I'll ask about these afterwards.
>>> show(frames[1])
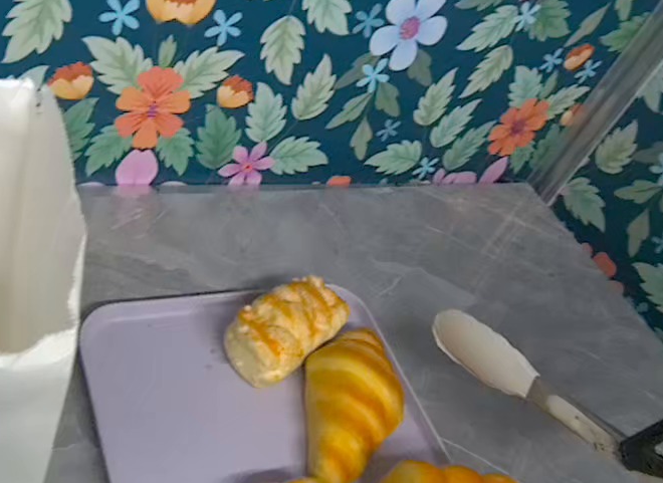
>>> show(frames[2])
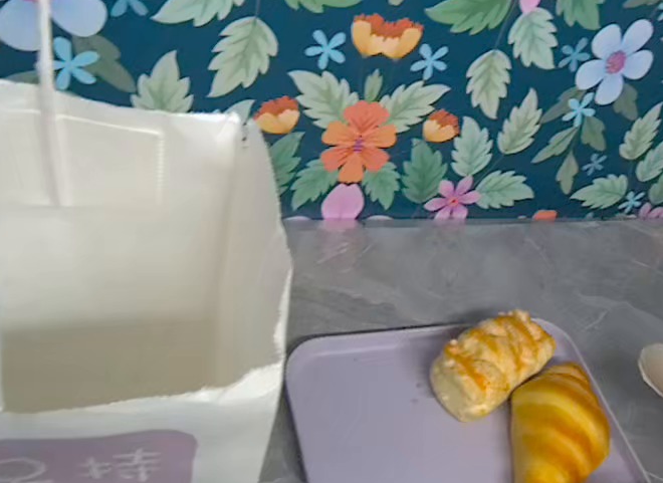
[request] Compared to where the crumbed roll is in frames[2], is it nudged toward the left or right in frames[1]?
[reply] Left
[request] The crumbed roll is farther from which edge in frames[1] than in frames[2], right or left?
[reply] Right
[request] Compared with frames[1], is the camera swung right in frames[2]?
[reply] No
